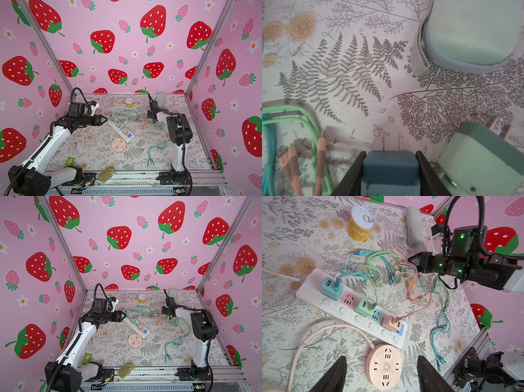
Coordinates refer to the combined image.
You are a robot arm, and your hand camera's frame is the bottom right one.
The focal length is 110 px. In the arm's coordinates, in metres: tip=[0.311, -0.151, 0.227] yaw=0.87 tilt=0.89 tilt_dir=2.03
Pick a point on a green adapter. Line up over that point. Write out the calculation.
Green adapter: pixel (363, 307)
Where the gripper would land: (343, 347)
Error right in the image ≈ 0.023 m
Error up in the image ≈ 0.082 m
Image right, in the arm's axes = (cos(yaw), sin(yaw)) = (cos(0.87), sin(0.87)) = (0.645, 0.764)
Image up, in the arm's axes = (-sin(yaw), cos(yaw)) = (-0.764, 0.645)
Move = error right × image right + error up × image up = 0.023 × (0.645, 0.764) + 0.082 × (-0.764, 0.645) = (-0.048, 0.070) m
New position = tip + move = (0.311, -0.151) + (-0.048, 0.070) = (0.263, -0.081) m
Length of the move = √((-0.048)² + 0.070²) = 0.085 m
Already lined up (within 0.02 m)? 0.085 ≥ 0.02, so no
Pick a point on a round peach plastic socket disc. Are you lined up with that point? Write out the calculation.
Round peach plastic socket disc: pixel (386, 366)
Where the gripper would land: (343, 347)
Error right in the image ≈ 0.110 m
Error up in the image ≈ -0.047 m
Image right, in the arm's axes = (cos(yaw), sin(yaw)) = (cos(0.87), sin(0.87)) = (0.645, 0.764)
Image up, in the arm's axes = (-sin(yaw), cos(yaw)) = (-0.764, 0.645)
Move = error right × image right + error up × image up = 0.110 × (0.645, 0.764) + (-0.047) × (-0.764, 0.645) = (0.107, 0.054) m
New position = tip + move = (0.311, -0.151) + (0.107, 0.054) = (0.418, -0.097) m
Length of the move = √(0.107² + 0.054²) = 0.120 m
Lined up (within 0.02 m)? 0.120 ≥ 0.02, so no
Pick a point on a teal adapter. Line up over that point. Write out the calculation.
Teal adapter: pixel (331, 287)
Where the gripper would land: (343, 347)
Error right in the image ≈ -0.046 m
Error up in the image ≈ 0.112 m
Image right, in the arm's axes = (cos(yaw), sin(yaw)) = (cos(0.87), sin(0.87)) = (0.645, 0.764)
Image up, in the arm's axes = (-sin(yaw), cos(yaw)) = (-0.764, 0.645)
Move = error right × image right + error up × image up = -0.046 × (0.645, 0.764) + 0.112 × (-0.764, 0.645) = (-0.115, 0.037) m
New position = tip + move = (0.311, -0.151) + (-0.115, 0.037) = (0.196, -0.114) m
Length of the move = √((-0.115)² + 0.037²) = 0.121 m
Already lined up (within 0.02 m)? 0.121 ≥ 0.02, so no
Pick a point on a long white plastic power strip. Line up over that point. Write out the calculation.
Long white plastic power strip: pixel (334, 306)
Where the gripper would land: (343, 347)
Error right in the image ≈ -0.035 m
Error up in the image ≈ 0.088 m
Image right, in the arm's axes = (cos(yaw), sin(yaw)) = (cos(0.87), sin(0.87)) = (0.645, 0.764)
Image up, in the arm's axes = (-sin(yaw), cos(yaw)) = (-0.764, 0.645)
Move = error right × image right + error up × image up = -0.035 × (0.645, 0.764) + 0.088 × (-0.764, 0.645) = (-0.090, 0.030) m
New position = tip + move = (0.311, -0.151) + (-0.090, 0.030) = (0.221, -0.121) m
Length of the move = √((-0.090)² + 0.030²) = 0.095 m
Already lined up (within 0.02 m)? 0.095 ≥ 0.02, so no
